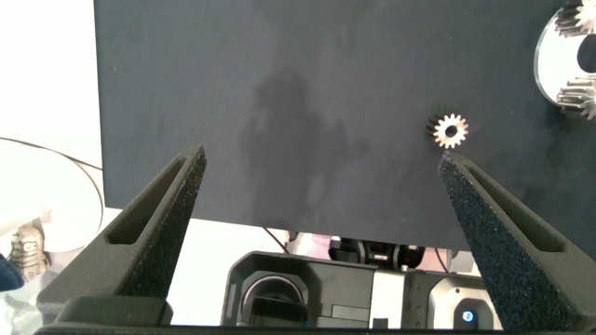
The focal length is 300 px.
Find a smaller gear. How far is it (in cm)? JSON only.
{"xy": [445, 126], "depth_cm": 36.3}
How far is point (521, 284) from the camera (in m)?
0.08
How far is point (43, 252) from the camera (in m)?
1.31
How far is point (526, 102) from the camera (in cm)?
38.1
